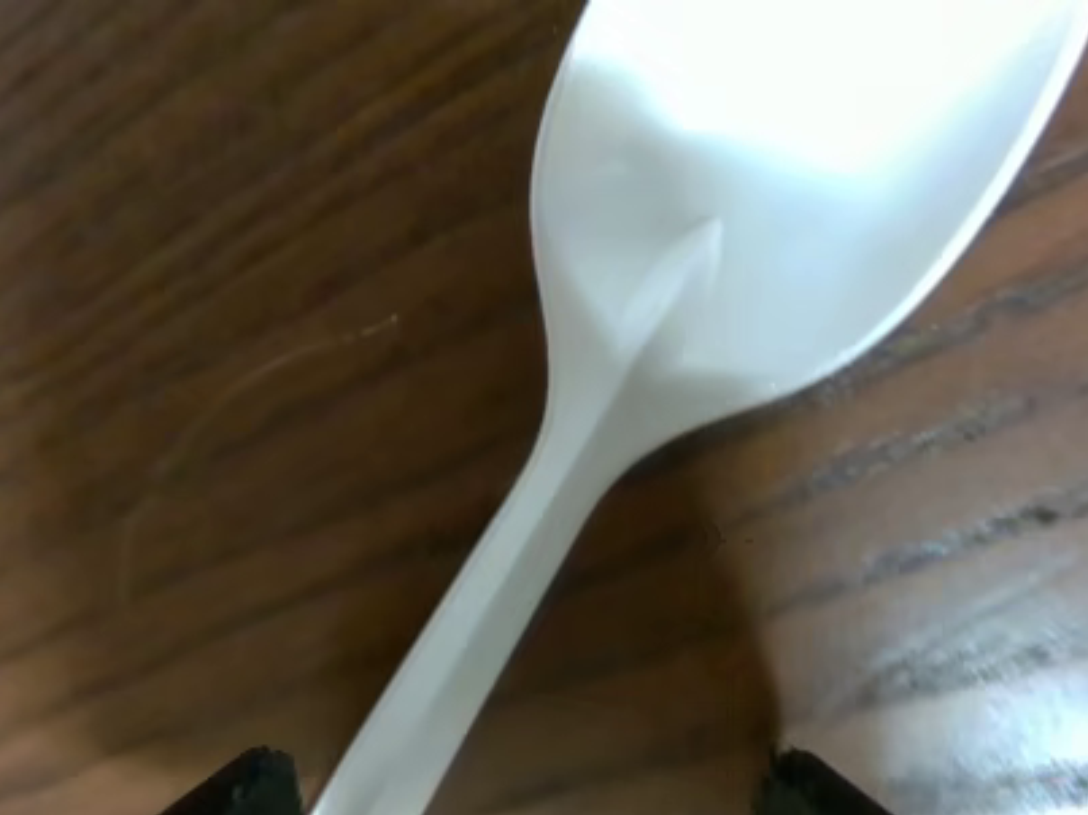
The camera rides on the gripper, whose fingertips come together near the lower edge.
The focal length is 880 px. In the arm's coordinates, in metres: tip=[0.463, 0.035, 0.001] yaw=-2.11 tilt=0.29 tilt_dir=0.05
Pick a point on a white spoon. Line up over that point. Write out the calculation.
White spoon: pixel (789, 138)
Spot straight below the gripper: (519, 759)
Offset right in the image ≈ 0.025 m
Offset up in the image ≈ 0.067 m
Image right, in the arm's axes = (cos(yaw), sin(yaw)) = (cos(-2.11), sin(-2.11)) = (-0.513, -0.858)
Image up, in the arm's axes = (-sin(yaw), cos(yaw)) = (0.858, -0.513)
Move = offset right × image right + offset up × image up = 0.025 × (-0.513, -0.858) + 0.067 × (0.858, -0.513) = (0.045, -0.056) m
New position = tip + move = (0.463, 0.035) + (0.045, -0.056) = (0.508, -0.021) m
Distance to move = √(0.045² + (-0.056)²) = 0.072 m
Lined up to begin with (within 0.02 m)? 0.072 ≥ 0.02, so no
